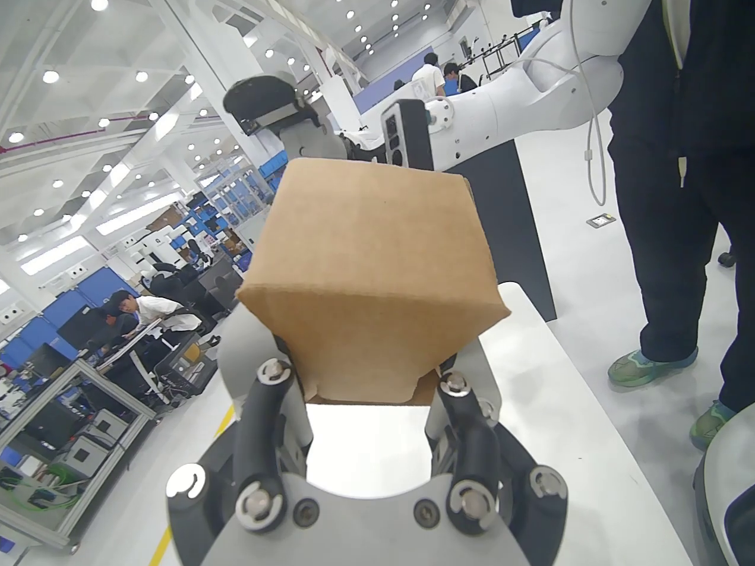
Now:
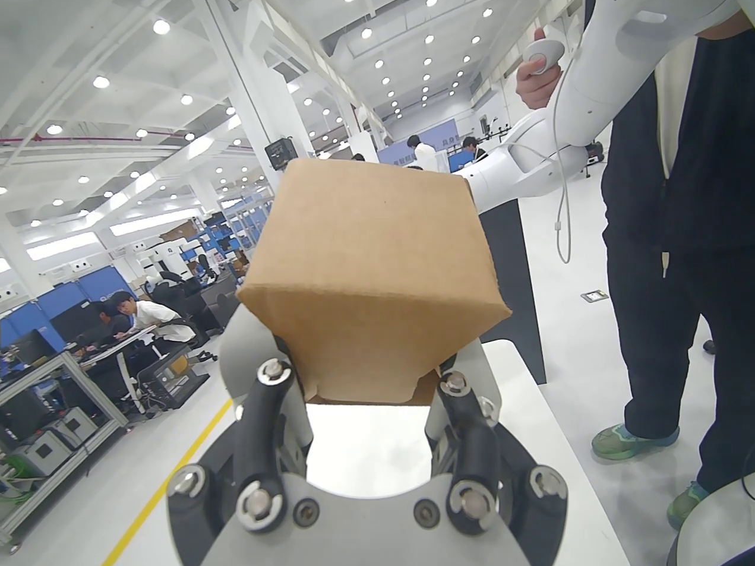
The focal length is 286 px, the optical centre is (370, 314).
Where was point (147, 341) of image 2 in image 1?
[156, 335]
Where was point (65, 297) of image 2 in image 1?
[67, 306]
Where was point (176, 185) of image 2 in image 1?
[151, 171]
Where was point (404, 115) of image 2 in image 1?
[377, 50]
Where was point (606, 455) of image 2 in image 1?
[623, 383]
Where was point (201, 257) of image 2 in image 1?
[191, 242]
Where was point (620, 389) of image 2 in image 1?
[634, 315]
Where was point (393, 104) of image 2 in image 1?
[362, 39]
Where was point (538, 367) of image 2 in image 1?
[547, 304]
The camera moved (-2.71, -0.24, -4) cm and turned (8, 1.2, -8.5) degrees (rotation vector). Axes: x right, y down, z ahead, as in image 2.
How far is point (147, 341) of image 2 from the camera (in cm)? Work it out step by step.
Match in image 1: (156, 335)
Lens distortion: too large to triangulate
Depth ≈ 292.0 cm
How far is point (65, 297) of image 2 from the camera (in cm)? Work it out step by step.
Match in image 1: (67, 306)
Lens distortion: too large to triangulate
Depth ≈ 520.0 cm
